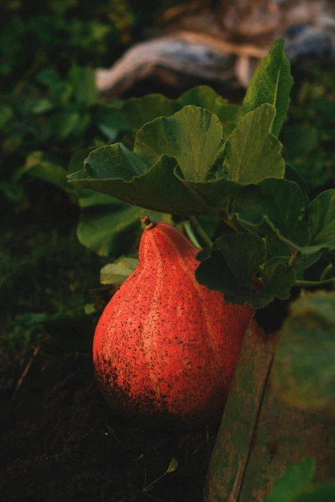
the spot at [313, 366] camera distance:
56.7 centimetres.
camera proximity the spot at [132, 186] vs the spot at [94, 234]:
The spot at [132, 186].
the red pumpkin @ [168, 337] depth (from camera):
83.0 centimetres.
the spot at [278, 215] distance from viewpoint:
72.3 centimetres.
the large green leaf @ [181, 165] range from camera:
80.4 centimetres.
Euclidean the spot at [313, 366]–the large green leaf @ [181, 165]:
30.2 centimetres.
